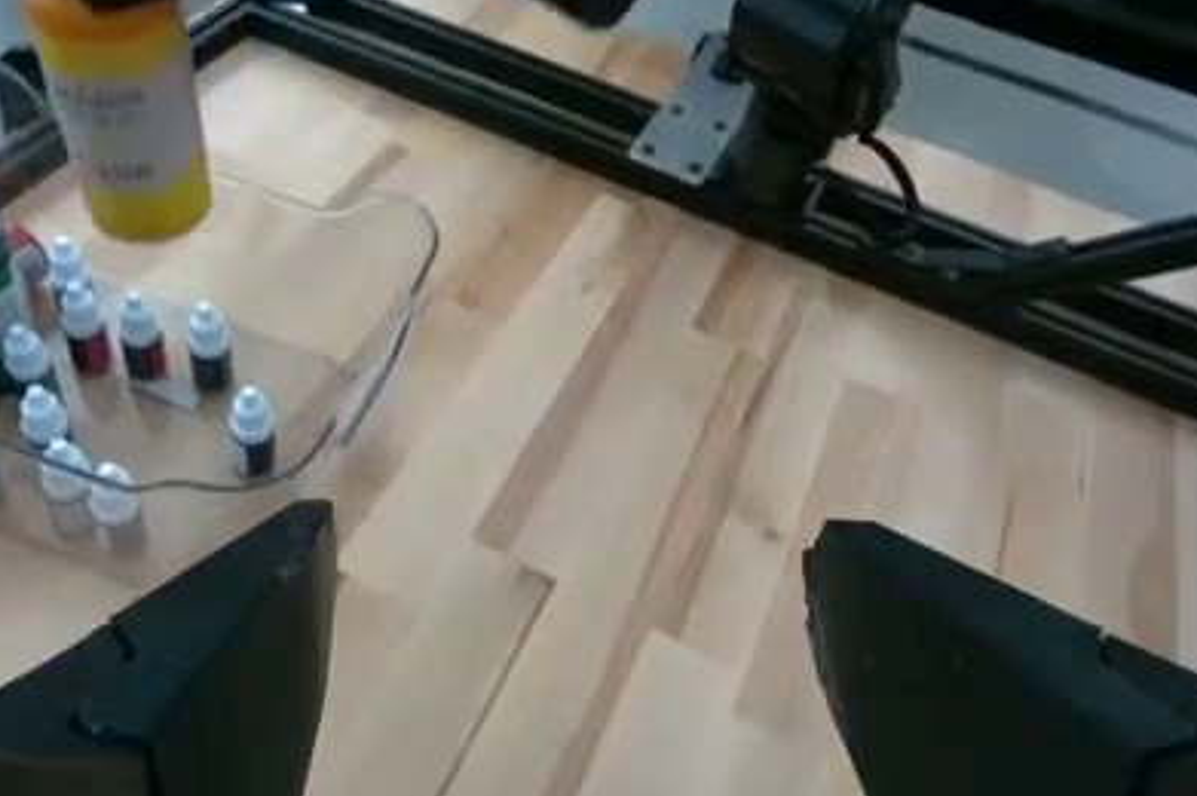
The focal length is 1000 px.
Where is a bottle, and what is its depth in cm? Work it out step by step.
Pixel: (120, 71)
Edge pixels: (38, 47), (179, 5)
Apparent span = √((179 − 38)² + (47 − 5)²) = 147 px
Physical span ≈ 3.4 cm
Depth = focal length × physical span ÷ apparent span = 1000 × 3.4 ÷ 147 = 23.1 cm
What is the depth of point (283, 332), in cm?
50.6
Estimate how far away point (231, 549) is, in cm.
9.0
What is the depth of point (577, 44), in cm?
72.9
